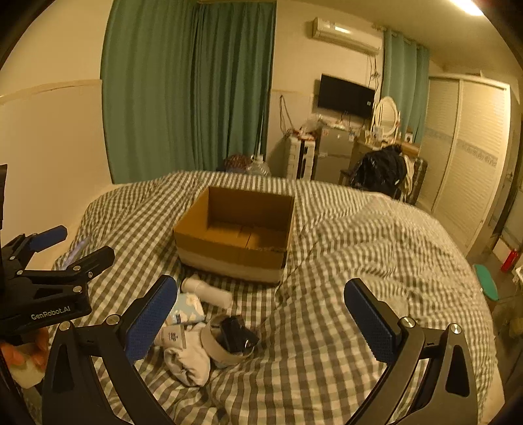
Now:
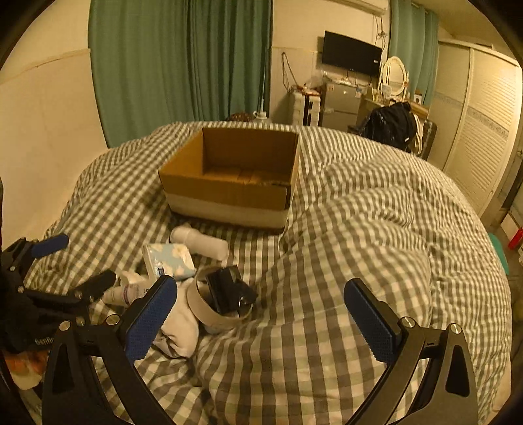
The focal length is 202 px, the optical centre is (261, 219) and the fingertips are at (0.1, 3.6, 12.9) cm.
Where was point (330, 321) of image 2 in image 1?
[315, 357]
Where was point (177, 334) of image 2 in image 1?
[195, 367]
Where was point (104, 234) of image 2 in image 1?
[123, 280]
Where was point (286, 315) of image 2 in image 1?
[282, 354]
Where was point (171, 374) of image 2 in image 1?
[191, 398]
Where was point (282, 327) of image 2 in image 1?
[280, 362]
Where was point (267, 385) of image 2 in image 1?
[269, 402]
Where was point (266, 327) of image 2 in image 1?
[267, 363]
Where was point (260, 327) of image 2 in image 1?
[262, 362]
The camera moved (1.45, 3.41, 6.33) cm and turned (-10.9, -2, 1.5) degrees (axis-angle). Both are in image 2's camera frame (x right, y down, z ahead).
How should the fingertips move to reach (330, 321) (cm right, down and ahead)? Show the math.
Same point in image 1: (315, 357)
Lens distortion: too large to triangulate
Estimated depth ≈ 14.2 cm
Right of the camera ≈ 5.7 cm
Down from the camera ≈ 8.2 cm
From the fingertips = (right, down, depth) - fingertips = (5.7, 8.2, 14.2) - (0.1, 3.6, 12.9) = (5.6, 4.6, 1.3) cm
Is that point where the fingertips would close? no
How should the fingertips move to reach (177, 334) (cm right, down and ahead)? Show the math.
Same point in image 1: (195, 367)
Lens distortion: large, but it has little effect on this depth
Corrected for the turn = (195, 367) rotated by (10.9, 2, -1.5) degrees = (212, 315)
Shift in x = 212 - 177 = 35 px
Pixels from centre = 212 - 261 = -49 px
Depth = (focal length * move right - pixels from centre * move ahead) / shift = (202 * 1.45 - (-49) * 6.33) / 35 = (292.9 - (-310.17)) / 35 = 603.07 / 35 = 17.2 cm
Right of the camera ≈ -8.7 cm
Down from the camera ≈ 11.9 cm
From the fingertips = (right, down, depth) - fingertips = (-8.7, 11.9, 17.2) - (0.1, 3.6, 12.9) = (-8.8, 8.3, 4.3) cm
Is that point where the fingertips would close? no
